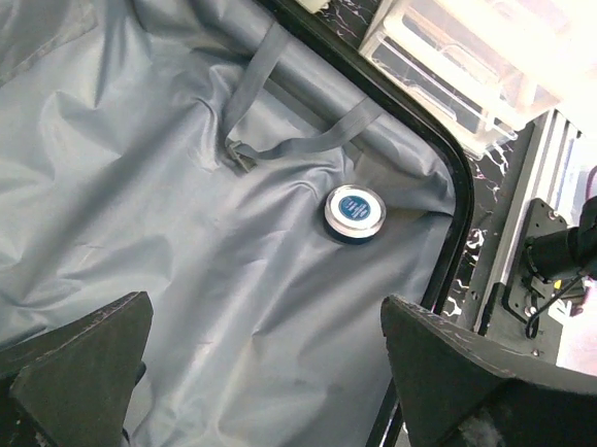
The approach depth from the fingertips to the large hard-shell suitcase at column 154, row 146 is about 25.0 cm.
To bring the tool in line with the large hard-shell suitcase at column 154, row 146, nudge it left.
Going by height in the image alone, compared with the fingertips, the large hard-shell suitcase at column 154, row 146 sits higher.
